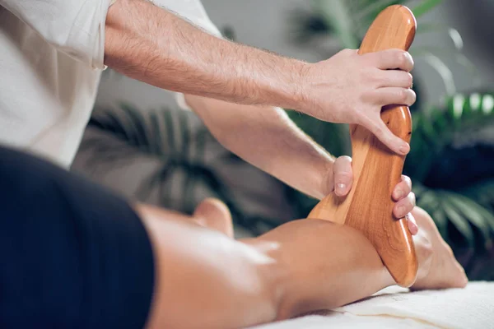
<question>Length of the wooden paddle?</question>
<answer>It measures roughly 350 mm.</answer>
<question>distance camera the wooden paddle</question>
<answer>The wooden paddle sits about 1068 mm away.</answer>
